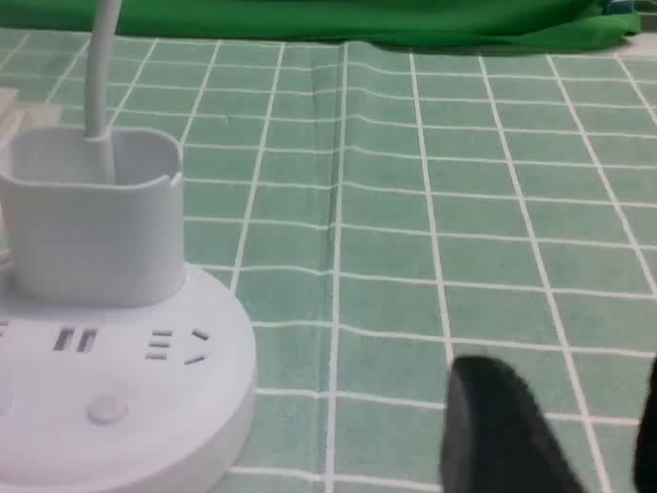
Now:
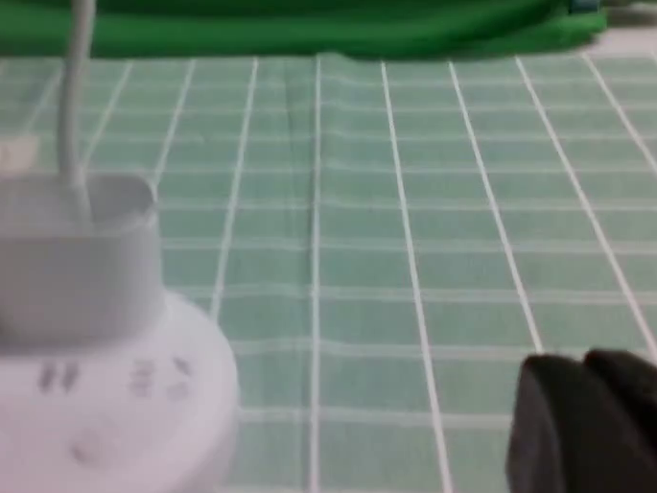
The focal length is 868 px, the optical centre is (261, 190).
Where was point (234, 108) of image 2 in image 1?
[259, 90]
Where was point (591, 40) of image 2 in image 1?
[623, 42]
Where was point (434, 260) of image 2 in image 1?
[457, 247]
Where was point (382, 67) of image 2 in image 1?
[410, 57]
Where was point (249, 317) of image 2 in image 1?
[269, 294]
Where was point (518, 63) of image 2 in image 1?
[549, 61]
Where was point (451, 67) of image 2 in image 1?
[480, 61]
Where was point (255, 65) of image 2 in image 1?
[282, 49]
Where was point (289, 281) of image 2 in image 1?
[309, 261]
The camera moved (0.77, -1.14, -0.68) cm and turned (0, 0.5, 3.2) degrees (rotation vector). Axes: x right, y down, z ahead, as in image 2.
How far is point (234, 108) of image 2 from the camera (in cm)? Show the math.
In image 1: (259, 90)
Lens distortion: small
Corrected for the turn = (259, 90) rotated by (0, -0.5, -3.2) degrees = (246, 90)
Shift in y = 90 - 108 = -18 px
Pixels from centre = 90 - 190 = -100 px
Depth = (focal length · move down - pixels from centre · move ahead) / shift = (868 · (-1.14) - (-100) · (-0.68)) / (-18) = (-989.52 - 68) / (-18) = -1057.52 / (-18) = 58.8 cm
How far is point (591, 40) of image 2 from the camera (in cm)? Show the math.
In image 1: (623, 42)
Lens distortion: small
Corrected for the turn = (623, 42) rotated by (0, -0.5, -3.2) degrees = (605, 23)
Shift in y = 23 - 40 = -17 px
Pixels from centre = 23 - 190 = -167 px
Depth = (focal length · move down - pixels from centre · move ahead) / shift = (868 · (-1.14) - (-167) · (-0.68)) / (-17) = (-989.52 - 113.56) / (-17) = -1103.08 / (-17) = 64.9 cm
